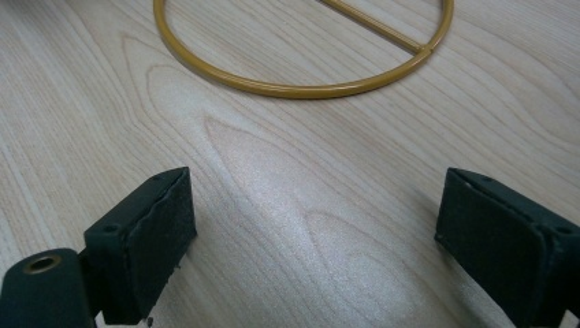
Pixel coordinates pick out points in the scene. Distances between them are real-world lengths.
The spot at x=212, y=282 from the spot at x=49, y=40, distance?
approx. 0.179 m

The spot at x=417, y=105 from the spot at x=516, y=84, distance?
approx. 0.061 m

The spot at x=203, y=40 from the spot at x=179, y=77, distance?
approx. 0.032 m

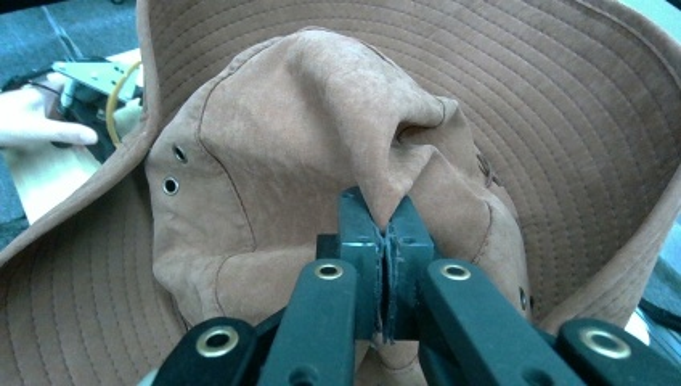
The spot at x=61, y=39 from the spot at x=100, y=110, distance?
approx. 1.197 m

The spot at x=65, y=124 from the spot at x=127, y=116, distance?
approx. 0.065 m

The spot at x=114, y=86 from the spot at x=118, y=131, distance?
approx. 0.054 m

